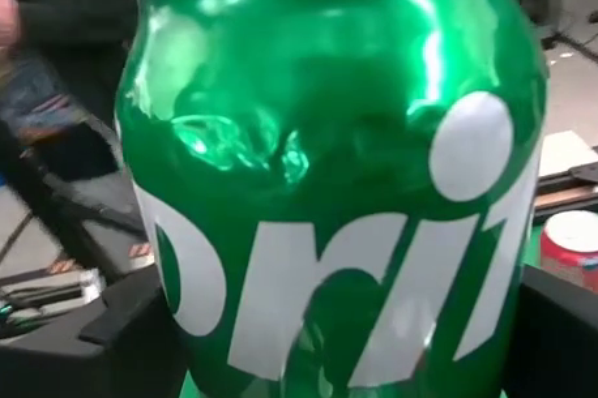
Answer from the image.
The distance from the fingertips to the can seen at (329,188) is 2.4 in.
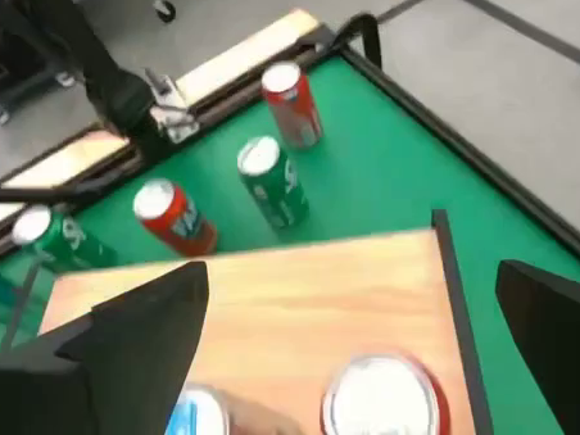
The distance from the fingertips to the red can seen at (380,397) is 4.7 in.
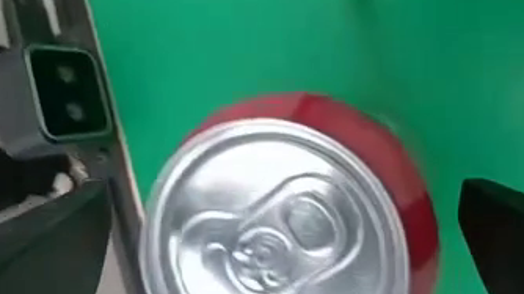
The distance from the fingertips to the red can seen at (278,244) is 0.6 in.
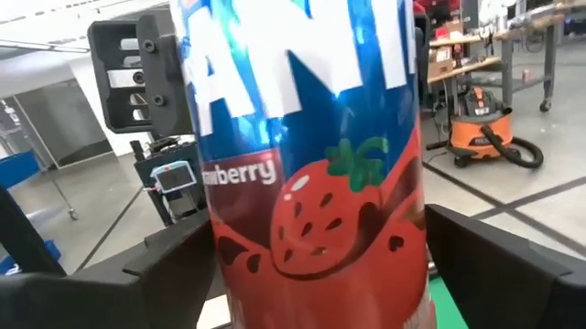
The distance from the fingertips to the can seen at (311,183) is 1.7 in.
